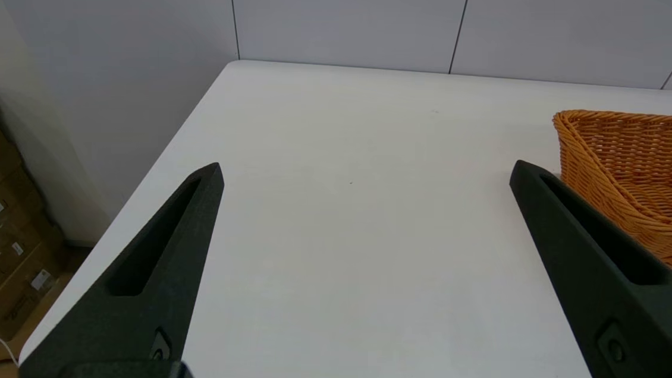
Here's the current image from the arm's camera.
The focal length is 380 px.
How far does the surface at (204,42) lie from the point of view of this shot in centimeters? 67.5
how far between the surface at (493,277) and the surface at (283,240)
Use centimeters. 20.4
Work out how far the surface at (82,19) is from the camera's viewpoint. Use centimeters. 66.0
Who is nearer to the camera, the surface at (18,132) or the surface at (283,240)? surface at (283,240)
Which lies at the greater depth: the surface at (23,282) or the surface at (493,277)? surface at (23,282)
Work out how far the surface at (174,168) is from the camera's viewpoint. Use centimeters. 44.3
